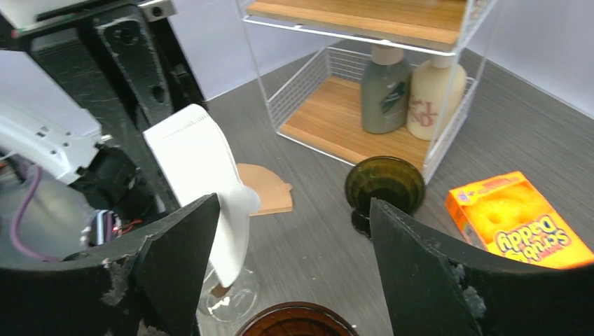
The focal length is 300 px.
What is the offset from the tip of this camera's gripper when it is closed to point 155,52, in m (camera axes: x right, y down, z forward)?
(-0.074, -0.080, 0.013)

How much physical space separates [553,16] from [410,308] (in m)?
0.650

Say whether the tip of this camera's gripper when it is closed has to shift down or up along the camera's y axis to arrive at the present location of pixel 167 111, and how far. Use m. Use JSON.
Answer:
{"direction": "up", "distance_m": 0.050}

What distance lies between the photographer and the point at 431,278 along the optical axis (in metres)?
0.080

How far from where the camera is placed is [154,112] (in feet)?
0.560

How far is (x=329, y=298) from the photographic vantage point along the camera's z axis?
1.351 ft

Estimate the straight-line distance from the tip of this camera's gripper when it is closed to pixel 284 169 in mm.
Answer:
414

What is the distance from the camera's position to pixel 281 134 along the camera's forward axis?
2.007 feet

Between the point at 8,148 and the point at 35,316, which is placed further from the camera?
the point at 8,148

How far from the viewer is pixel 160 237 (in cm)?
9.0

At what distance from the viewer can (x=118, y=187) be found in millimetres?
465

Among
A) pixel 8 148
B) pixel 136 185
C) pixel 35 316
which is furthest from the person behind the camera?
pixel 136 185

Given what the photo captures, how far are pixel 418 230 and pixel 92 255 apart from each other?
9.3 centimetres

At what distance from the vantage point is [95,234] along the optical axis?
0.552 m

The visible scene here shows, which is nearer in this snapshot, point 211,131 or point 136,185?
point 211,131

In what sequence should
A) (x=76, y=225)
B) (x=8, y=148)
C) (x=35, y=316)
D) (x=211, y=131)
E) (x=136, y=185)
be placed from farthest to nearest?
(x=76, y=225), (x=136, y=185), (x=8, y=148), (x=211, y=131), (x=35, y=316)

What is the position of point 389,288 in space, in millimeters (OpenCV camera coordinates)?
(35, 46, 116)

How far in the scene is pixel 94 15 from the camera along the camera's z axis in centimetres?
14.8

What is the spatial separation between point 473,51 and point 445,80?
0.328 meters

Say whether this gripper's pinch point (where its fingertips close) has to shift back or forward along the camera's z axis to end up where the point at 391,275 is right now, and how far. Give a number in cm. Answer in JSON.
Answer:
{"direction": "back", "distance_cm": 3.6}

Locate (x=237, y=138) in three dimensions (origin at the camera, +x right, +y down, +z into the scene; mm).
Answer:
(-128, -63, 635)

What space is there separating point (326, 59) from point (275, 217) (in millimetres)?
375

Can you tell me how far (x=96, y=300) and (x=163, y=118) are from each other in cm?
13.1

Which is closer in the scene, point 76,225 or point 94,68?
point 94,68

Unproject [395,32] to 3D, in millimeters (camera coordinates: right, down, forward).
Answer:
(102, -144, 318)

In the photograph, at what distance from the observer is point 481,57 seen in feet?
2.123

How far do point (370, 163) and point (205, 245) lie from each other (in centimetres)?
34.2
